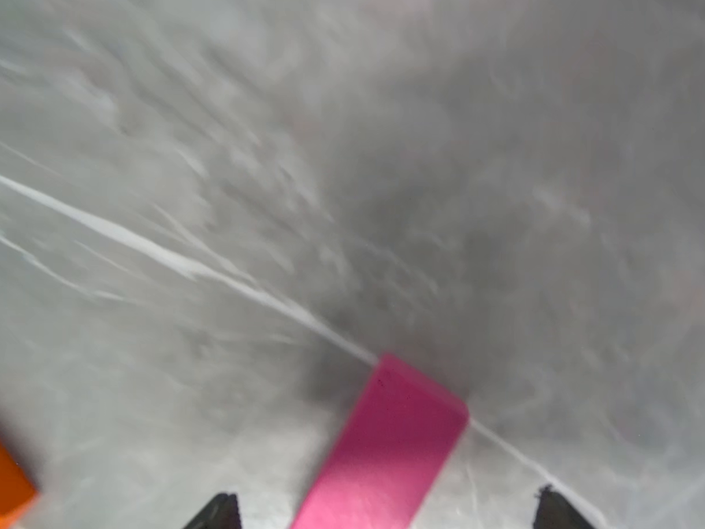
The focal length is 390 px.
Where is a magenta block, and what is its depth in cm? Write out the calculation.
Location: (406, 424)
Opposite edges: (330, 454), (419, 505)
Size in the image = sqrt((419 - 330)^2 + (505 - 454)^2) = 103 px
Real size: about 2.7 cm
Depth = focal length * real size / size in the image = 390 * 2.7 / 103 = 10.2 cm
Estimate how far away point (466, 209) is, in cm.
11.8
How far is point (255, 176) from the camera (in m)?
0.124
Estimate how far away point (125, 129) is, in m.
0.127
